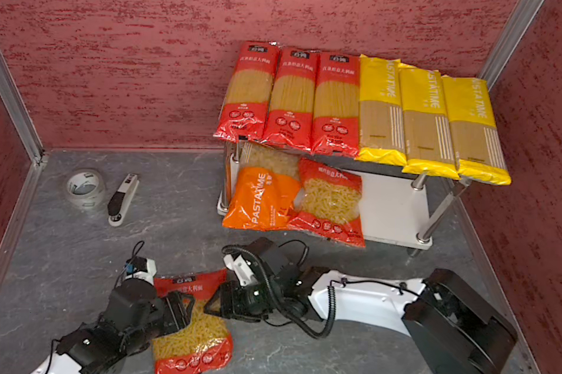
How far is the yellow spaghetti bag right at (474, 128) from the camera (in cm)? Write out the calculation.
Endpoints: (452, 132), (495, 125)
Actual size ~ 8.0 cm
Size in the image = sqrt((495 - 452)**2 + (132 - 125)**2) = 44 px
Focal length ~ 430 px
Depth = focal length * actual size / size in the image = 430 * 8.0 / 44 = 78.2 cm
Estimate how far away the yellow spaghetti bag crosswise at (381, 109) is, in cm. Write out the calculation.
Endpoints: (360, 108), (402, 110)
Actual size ~ 7.7 cm
Size in the image = sqrt((402 - 360)**2 + (110 - 108)**2) = 42 px
Depth = focal length * actual size / size in the image = 430 * 7.7 / 42 = 78.8 cm
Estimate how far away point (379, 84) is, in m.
0.839
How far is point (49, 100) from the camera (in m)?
1.132
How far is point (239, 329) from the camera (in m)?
0.911
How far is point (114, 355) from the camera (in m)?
0.613
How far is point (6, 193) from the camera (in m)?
1.110
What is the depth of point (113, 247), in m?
1.037
